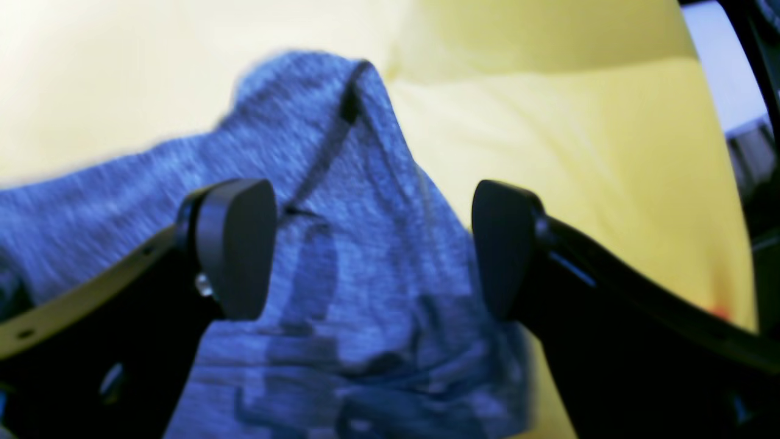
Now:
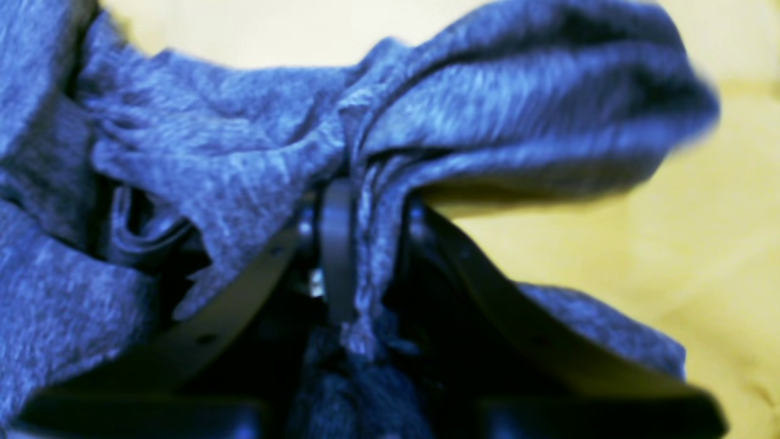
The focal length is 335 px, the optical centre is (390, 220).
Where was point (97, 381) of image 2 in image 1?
on the gripper
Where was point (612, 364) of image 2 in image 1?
on the gripper
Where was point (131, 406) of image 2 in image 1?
on the gripper
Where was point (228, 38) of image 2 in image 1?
[42, 168]
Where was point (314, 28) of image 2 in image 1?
[100, 143]
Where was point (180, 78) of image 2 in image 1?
[8, 208]
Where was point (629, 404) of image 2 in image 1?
on the gripper
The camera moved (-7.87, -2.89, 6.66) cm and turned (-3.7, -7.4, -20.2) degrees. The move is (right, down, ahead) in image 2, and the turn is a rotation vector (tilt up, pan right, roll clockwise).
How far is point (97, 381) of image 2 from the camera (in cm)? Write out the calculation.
In image 1: it moves with the camera, so can't triangulate
Estimated depth ≈ 4.7 cm
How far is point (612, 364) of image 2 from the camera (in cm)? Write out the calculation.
In image 1: it moves with the camera, so can't triangulate
Estimated depth ≈ 5.2 cm
